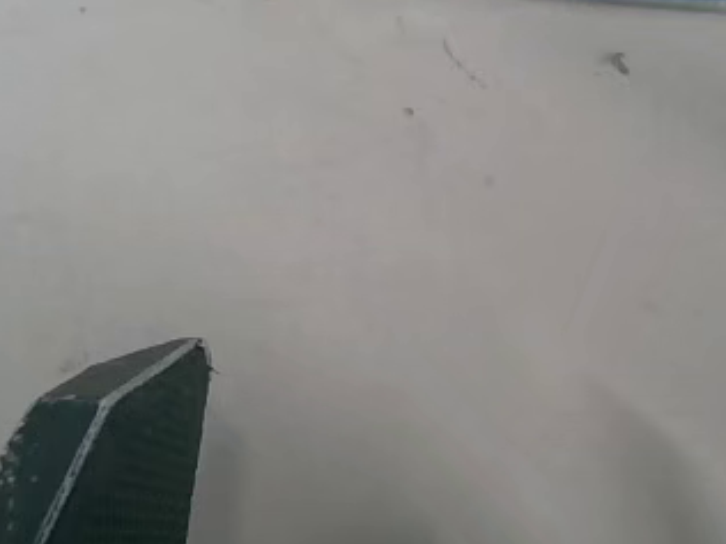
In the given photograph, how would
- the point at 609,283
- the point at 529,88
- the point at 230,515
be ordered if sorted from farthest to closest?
the point at 529,88, the point at 609,283, the point at 230,515

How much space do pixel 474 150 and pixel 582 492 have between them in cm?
7.8

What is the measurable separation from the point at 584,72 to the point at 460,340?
84 millimetres

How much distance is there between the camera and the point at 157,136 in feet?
0.59

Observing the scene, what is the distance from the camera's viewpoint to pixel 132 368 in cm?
8.9

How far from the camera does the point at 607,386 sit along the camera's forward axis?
13.9cm

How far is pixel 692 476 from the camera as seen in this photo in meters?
0.13

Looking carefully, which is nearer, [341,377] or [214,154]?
[341,377]

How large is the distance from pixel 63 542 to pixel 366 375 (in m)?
0.08

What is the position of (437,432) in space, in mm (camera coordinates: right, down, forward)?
(11, 24, 133)

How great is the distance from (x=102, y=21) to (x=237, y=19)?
0.03 metres

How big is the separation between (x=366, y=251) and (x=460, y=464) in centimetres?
4.6

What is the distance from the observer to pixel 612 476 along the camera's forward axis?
12.7 centimetres

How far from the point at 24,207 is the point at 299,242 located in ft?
0.17

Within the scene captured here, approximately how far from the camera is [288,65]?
0.20 m

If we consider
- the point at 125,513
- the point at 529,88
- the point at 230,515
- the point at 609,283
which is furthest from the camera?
the point at 529,88

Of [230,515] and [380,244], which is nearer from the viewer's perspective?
[230,515]

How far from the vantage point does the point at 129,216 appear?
16.5cm

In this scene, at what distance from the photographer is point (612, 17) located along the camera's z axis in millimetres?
214

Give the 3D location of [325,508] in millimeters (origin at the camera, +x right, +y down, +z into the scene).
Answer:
(-5, 32, 123)

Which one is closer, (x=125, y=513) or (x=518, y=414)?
(x=125, y=513)

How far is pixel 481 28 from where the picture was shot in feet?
0.69

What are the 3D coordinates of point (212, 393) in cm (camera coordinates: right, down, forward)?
(-2.2, 1.8, 13.7)
